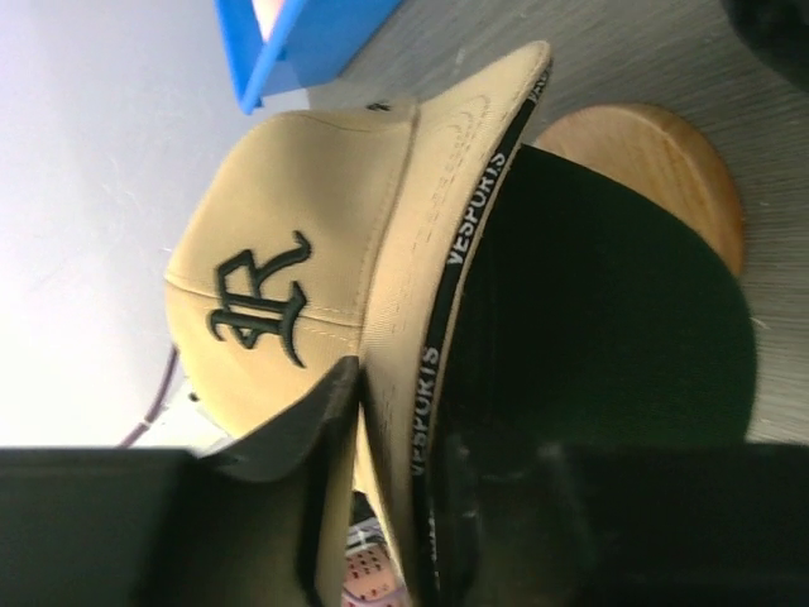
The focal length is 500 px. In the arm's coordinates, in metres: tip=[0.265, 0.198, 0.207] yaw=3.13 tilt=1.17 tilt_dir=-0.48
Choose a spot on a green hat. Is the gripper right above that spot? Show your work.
Green hat: pixel (594, 330)
Going straight down, the gripper lands at: (779, 269)
Error right in the image ~ 0.024 m (as if seen from straight overhead; perspective puts the point's pixel left of the landing spot)
Error up in the image ~ 0.012 m (as if seen from straight overhead; perspective puts the point's pixel below the landing spot)
Image right, in the arm's axes = (cos(yaw), sin(yaw)) = (cos(3.13), sin(3.13)) = (-1.000, 0.012)
Image up, in the arm's axes = (-sin(yaw), cos(yaw)) = (-0.012, -1.000)
Move = error right * image right + error up * image up = 0.024 * (-1.000, 0.012) + 0.012 * (-0.012, -1.000) = (-0.024, -0.012) m
New position = tip + move = (0.265, 0.198) + (-0.024, -0.012) = (0.241, 0.186) m
Length of the move = sqrt((-0.024)**2 + (-0.012)**2) = 0.027 m
Lined up (within 0.02 m)? 0.027 >= 0.02, so no
